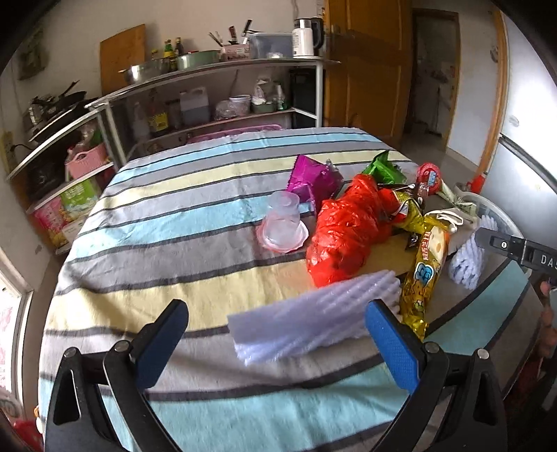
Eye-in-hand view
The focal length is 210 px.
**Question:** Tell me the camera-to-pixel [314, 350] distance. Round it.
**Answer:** 12cm

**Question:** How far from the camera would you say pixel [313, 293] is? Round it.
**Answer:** 12cm

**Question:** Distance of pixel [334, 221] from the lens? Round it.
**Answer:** 14cm

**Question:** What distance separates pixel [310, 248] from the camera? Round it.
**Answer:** 14cm

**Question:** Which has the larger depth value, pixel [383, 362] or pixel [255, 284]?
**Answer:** Pixel [255, 284]

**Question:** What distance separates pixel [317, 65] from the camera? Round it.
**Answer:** 79cm

